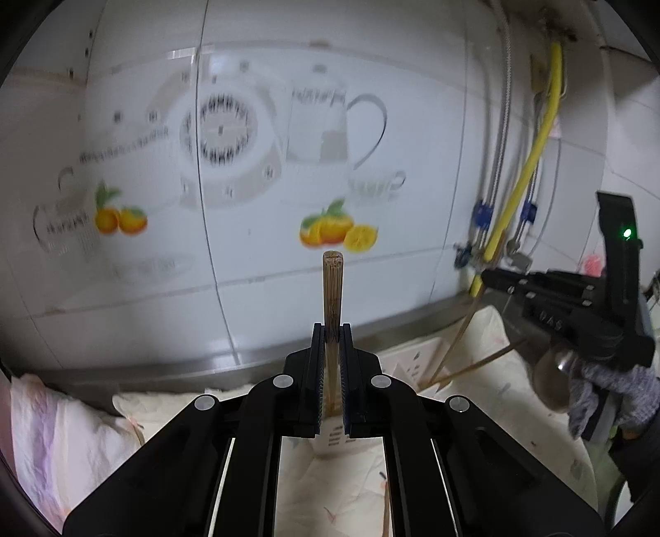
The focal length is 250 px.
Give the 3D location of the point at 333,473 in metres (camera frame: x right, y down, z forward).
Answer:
(0.001, 0.284, 0.265)

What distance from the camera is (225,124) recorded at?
19.1cm

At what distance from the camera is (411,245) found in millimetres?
349

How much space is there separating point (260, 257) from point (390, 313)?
235mm

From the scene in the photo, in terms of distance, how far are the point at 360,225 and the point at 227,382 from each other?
27.0 cm

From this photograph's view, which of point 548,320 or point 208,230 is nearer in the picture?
point 548,320

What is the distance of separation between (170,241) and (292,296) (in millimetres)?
161

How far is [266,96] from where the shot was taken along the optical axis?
0.629 feet

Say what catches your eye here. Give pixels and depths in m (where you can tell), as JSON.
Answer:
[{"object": "loose chopstick", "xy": [386, 512]}, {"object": "wooden chopstick", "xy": [332, 289]}, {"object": "holder", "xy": [408, 363], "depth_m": 0.316}]

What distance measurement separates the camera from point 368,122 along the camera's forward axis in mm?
241

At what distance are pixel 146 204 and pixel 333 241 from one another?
0.21 metres

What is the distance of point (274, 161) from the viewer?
22.8cm

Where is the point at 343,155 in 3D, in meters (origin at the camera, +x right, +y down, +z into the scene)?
(0.012, -0.117, 0.250)

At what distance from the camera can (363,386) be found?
0.252 feet

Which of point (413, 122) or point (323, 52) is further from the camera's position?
point (413, 122)

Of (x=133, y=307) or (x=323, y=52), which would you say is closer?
(x=323, y=52)

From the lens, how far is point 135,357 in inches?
10.19

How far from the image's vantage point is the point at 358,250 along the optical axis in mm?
318
